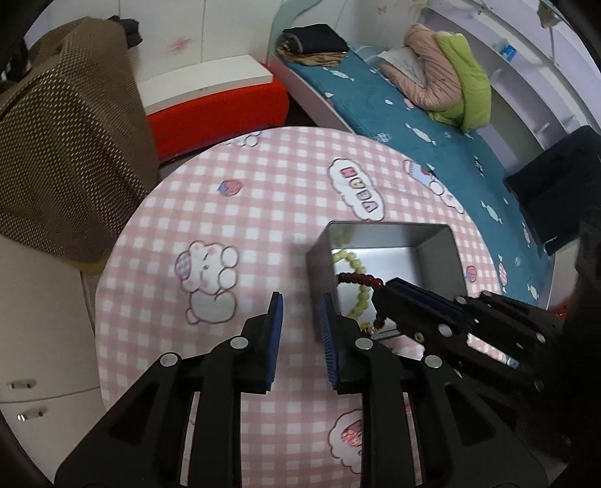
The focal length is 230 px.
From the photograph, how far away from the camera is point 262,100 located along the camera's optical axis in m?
0.930

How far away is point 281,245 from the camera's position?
0.232 meters

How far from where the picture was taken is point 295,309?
8.30 inches

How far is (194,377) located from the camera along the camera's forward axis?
6.4 cm

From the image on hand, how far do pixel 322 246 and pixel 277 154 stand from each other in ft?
0.503

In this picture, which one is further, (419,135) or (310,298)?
(419,135)

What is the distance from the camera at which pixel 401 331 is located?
10.6 centimetres

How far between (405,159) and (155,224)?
365mm

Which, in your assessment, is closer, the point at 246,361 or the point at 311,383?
the point at 246,361

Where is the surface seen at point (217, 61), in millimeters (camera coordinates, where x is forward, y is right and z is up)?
(861, -428, 924)

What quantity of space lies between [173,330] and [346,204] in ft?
0.762

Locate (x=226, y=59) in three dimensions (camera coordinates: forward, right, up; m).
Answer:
(0.877, -0.386, 0.944)

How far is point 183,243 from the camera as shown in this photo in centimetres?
21.0

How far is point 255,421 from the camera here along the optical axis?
0.160 m

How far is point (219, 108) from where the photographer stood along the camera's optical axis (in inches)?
33.29

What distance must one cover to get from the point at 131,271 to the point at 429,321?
251mm

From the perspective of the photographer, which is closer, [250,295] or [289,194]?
[250,295]
